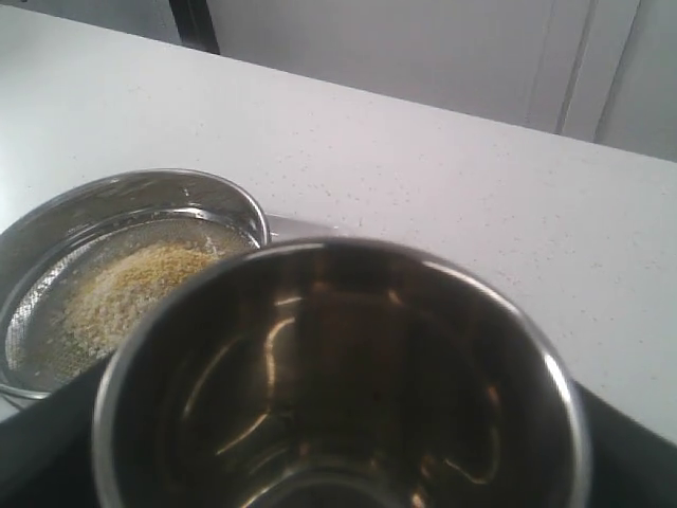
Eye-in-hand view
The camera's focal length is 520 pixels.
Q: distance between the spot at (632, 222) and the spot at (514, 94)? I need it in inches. 24.9 in
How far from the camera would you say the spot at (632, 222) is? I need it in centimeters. 41.9 cm
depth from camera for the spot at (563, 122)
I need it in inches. 38.9 in
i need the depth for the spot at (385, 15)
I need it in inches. 39.7 in
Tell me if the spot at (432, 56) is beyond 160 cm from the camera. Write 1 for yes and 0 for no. 0
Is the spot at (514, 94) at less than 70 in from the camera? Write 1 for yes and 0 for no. 1
